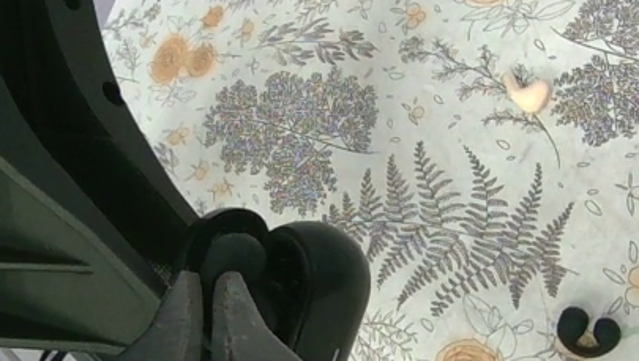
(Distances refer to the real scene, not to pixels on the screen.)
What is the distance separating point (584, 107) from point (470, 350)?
141mm

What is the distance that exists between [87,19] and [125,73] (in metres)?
0.43

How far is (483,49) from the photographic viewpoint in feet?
1.39

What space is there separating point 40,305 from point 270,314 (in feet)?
0.22

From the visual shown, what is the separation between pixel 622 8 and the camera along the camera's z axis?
38.6 cm

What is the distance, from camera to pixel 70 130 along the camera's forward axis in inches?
7.80

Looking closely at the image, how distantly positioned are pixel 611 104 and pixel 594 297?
99 mm

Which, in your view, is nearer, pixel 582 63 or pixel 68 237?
pixel 68 237

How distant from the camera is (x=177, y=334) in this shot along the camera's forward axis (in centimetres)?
10.1

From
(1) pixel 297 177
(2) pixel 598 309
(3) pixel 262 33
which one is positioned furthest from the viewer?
(3) pixel 262 33

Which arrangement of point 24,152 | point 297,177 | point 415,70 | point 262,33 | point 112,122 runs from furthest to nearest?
point 262,33
point 297,177
point 415,70
point 112,122
point 24,152

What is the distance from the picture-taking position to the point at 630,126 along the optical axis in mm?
368

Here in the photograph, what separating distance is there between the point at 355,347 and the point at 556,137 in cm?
16.3

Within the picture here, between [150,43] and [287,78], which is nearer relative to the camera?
[287,78]

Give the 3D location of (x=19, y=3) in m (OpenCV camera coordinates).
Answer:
(-0.091, -0.054, 0.198)

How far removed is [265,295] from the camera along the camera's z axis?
167mm

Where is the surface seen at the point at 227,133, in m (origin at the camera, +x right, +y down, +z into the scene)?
(-0.072, -0.036, 0.523)

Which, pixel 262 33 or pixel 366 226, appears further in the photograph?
pixel 262 33

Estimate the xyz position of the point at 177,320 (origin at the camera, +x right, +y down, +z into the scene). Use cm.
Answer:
(-2.3, 2.3, 10.8)

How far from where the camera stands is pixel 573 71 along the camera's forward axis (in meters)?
0.39

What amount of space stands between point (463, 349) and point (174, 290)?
0.28 metres

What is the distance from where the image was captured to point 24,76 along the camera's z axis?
19.9cm

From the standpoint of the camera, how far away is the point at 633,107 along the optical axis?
369 millimetres
